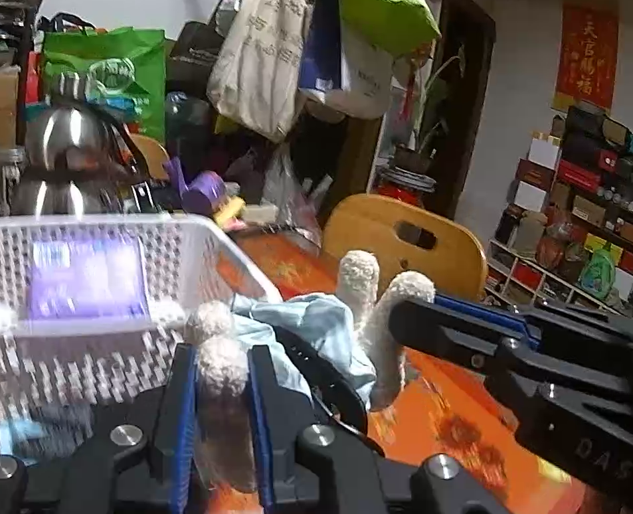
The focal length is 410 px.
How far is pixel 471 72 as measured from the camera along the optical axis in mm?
2789

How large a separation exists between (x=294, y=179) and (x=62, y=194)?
27.35 inches

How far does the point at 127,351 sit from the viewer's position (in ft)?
0.888

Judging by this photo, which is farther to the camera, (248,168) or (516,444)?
(248,168)

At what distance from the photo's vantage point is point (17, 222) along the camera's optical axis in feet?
1.156

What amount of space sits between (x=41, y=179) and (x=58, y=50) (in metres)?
0.752

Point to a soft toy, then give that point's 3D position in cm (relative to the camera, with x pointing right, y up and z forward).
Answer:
(311, 322), at (-0.2, -2.6, 16.4)

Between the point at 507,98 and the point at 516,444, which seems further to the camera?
the point at 507,98

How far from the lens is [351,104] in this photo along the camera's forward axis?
3.098ft

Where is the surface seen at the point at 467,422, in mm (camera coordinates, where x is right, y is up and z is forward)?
(188, -191, 436)

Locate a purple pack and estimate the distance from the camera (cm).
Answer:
(88, 279), 34.6 cm

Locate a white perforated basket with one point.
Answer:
[72,236]

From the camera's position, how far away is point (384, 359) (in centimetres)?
16.8

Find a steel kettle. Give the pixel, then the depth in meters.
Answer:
(72,163), 0.429 meters

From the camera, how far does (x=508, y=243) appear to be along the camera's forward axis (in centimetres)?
269.4

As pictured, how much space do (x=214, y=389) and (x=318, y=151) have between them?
3.525ft

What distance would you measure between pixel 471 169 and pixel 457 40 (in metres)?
1.082

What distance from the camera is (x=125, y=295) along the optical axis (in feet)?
1.183

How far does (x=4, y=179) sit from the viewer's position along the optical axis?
19.79 inches

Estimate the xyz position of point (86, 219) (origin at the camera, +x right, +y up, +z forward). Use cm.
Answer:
(-25.3, 4.2, 40.1)
